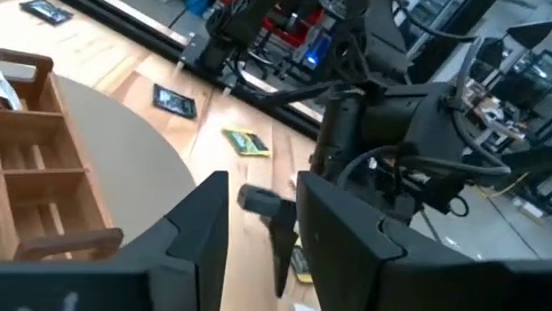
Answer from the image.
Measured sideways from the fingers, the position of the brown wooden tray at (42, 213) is 170 mm to the left.
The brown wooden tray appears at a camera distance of 313 mm.
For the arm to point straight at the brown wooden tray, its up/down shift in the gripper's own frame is 121 mm down.
